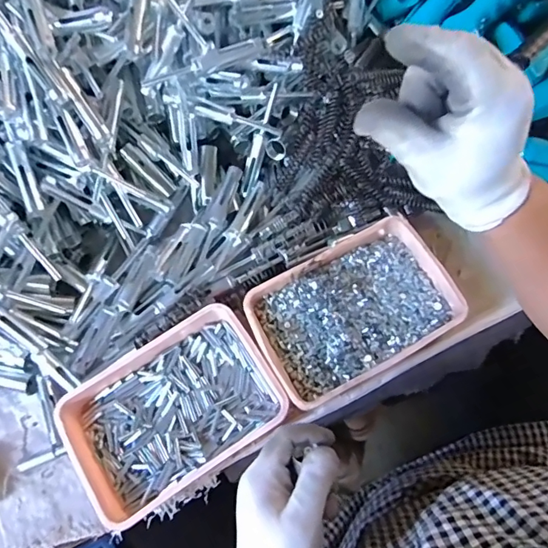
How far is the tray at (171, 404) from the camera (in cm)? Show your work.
Edges: (77, 473), (261, 354)
Real span ≈ 21.9 cm
Span in pixels = √((261 − 77)² + (473 − 354)²) = 219 px
Focal length ≈ 460 px
Depth = focal length × real span / span in pixels = 460 × 21.9 / 219 = 46.0 cm
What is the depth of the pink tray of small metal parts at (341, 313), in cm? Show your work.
Edges: (267, 357), (441, 263)
Real span ≈ 20.6 cm
Span in pixels = √((441 − 267)² + (357 − 263)²) = 198 px
Depth = focal length × real span / span in pixels = 460 × 20.6 / 198 = 47.9 cm
